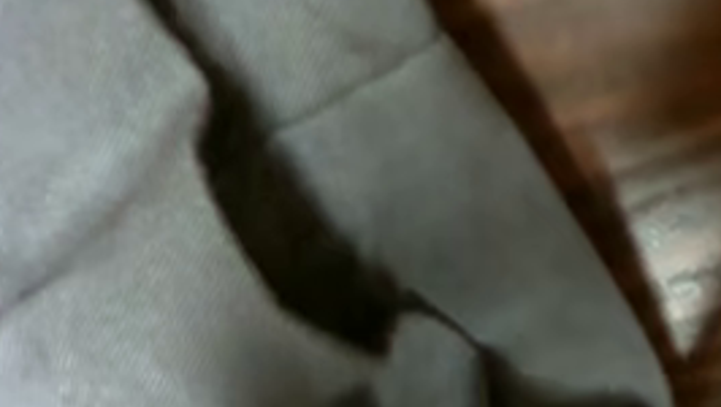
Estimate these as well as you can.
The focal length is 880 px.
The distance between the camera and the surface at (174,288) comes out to 9.8 cm.
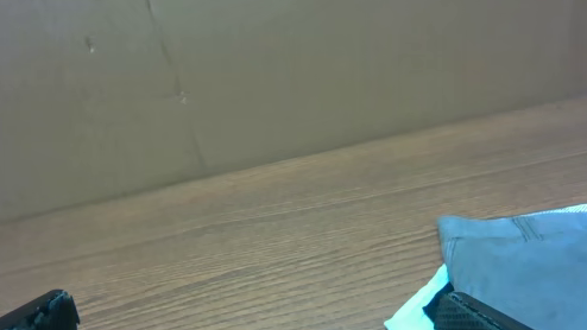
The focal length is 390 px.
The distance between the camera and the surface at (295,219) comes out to 48.1 cm.
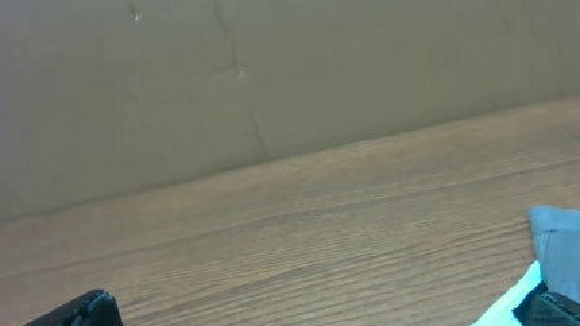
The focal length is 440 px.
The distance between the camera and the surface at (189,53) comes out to 59.2 cm.
